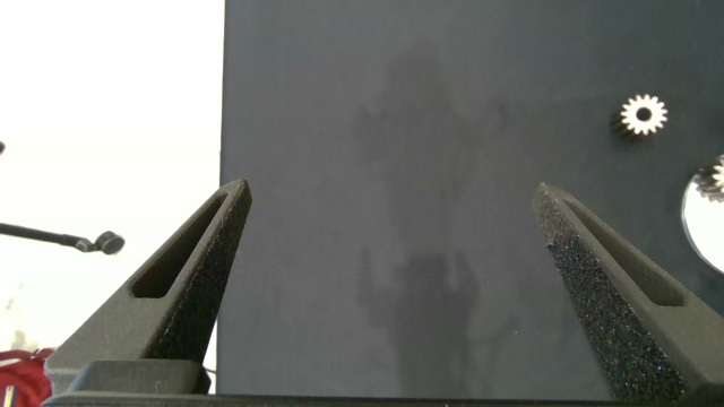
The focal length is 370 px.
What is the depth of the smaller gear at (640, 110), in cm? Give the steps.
Actual size ≈ 4.2 cm
Endpoints: (640, 96), (640, 137)
Size in pixels = 137 - 96 = 41 px
Distance from the camera = focal length × actual size / size in pixels = 370 × 4.2 / 41 = 37.9 cm
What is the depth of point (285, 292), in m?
0.447
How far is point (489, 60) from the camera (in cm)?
43.2
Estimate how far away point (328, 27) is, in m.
0.470
